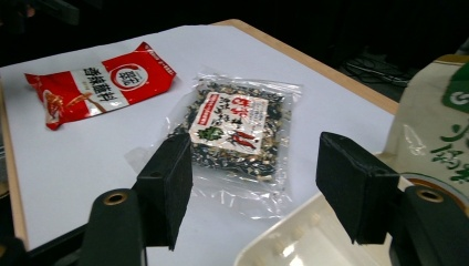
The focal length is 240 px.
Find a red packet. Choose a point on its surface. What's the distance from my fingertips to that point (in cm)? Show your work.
Where the fingertips would meet: at (253, 147), depth ≈ 11.2 cm
Red packet: at (80, 93), depth ≈ 38.8 cm
Ahead = object depth − fingertip depth = 38.8 − 11.2 = 27.6 cm
Right of the fingertips ≈ -25.9 cm
Down from the fingertips ≈ -7.0 cm
Straight-line distance = √(ahead² + right² + down²) = √(27.6² + (-25.9)² + (-7.0)²) = 38.5 cm
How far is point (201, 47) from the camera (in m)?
0.548
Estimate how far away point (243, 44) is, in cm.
56.1
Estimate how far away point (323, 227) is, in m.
0.254
